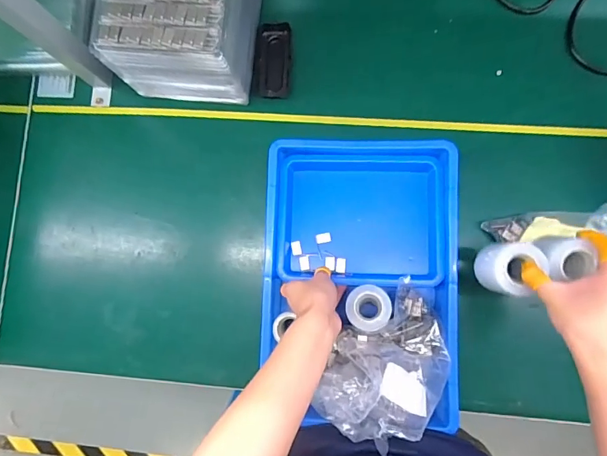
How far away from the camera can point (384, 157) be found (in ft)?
1.897

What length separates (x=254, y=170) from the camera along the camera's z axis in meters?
0.648

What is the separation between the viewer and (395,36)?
2.077 ft

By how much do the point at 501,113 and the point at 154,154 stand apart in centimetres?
54.3

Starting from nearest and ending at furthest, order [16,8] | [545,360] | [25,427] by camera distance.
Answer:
1. [16,8]
2. [545,360]
3. [25,427]

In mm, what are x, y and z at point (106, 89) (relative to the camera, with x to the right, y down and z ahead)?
(-305, -214, 649)

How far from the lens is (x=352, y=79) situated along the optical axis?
0.644 metres

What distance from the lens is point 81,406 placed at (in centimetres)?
146.0

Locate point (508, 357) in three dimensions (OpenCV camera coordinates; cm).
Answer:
(29.8, 18.8, 61.0)

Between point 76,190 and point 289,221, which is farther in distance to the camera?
point 76,190

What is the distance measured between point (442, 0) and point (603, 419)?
56.2cm

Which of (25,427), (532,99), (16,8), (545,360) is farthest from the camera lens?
(25,427)

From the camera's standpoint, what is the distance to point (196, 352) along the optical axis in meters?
0.597

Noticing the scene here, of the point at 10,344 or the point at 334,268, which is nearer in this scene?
the point at 334,268

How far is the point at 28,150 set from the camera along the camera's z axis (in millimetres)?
664

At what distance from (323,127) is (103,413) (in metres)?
1.368

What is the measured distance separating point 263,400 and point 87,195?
1.460 ft

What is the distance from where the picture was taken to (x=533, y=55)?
626 mm

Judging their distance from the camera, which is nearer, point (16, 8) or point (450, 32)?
point (16, 8)

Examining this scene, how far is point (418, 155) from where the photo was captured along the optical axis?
0.567 meters

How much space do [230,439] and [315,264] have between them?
0.854 ft

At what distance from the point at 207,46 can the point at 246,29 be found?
0.107 meters

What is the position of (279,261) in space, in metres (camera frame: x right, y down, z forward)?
(-0.032, 0.044, 0.557)
